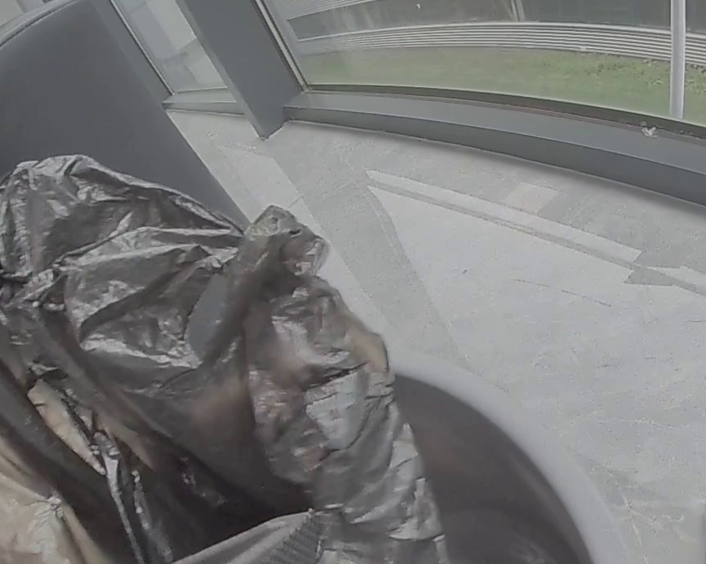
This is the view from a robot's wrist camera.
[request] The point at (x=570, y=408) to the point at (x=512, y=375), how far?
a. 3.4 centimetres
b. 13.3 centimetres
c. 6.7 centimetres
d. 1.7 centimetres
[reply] c
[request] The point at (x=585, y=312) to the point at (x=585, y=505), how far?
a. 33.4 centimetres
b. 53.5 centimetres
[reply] a
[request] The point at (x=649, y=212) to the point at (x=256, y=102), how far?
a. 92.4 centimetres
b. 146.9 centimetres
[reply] a
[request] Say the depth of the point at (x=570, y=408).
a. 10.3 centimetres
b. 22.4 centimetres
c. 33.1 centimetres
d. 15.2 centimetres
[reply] c
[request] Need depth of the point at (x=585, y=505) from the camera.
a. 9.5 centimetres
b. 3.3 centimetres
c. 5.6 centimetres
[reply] a
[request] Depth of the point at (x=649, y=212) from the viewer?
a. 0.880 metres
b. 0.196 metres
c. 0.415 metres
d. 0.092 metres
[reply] c
